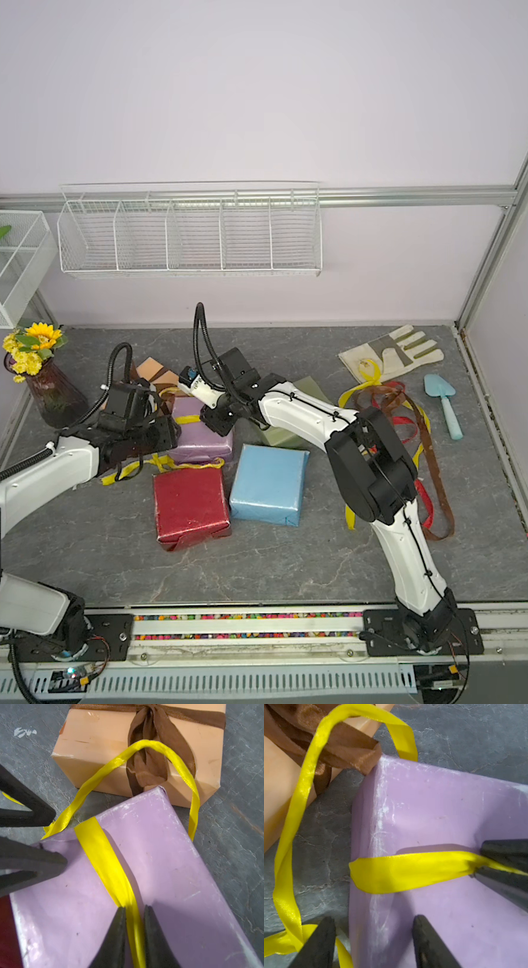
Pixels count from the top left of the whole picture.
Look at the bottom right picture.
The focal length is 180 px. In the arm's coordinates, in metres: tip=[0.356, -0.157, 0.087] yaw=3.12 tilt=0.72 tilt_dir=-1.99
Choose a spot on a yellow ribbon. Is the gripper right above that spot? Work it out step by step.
Yellow ribbon: at (402, 872)
Spot straight below the gripper: (370, 926)
Offset right in the image ≈ 0.012 m
Offset up in the image ≈ 0.027 m
Image right, in the arm's axes = (cos(yaw), sin(yaw)) = (cos(3.12), sin(3.12)) = (-1.000, 0.022)
Image up, in the arm's axes = (-sin(yaw), cos(yaw)) = (-0.022, -1.000)
Move = offset right * image right + offset up * image up = 0.012 * (-1.000, 0.022) + 0.027 * (-0.022, -1.000) = (-0.013, -0.027) m
Target = tip + move = (0.356, -0.157) + (-0.013, -0.027) = (0.343, -0.184) m
Distance to move = sqrt((-0.013)^2 + (-0.027)^2) = 0.030 m
Lined up (within 0.02 m)? 0.030 >= 0.02, so no
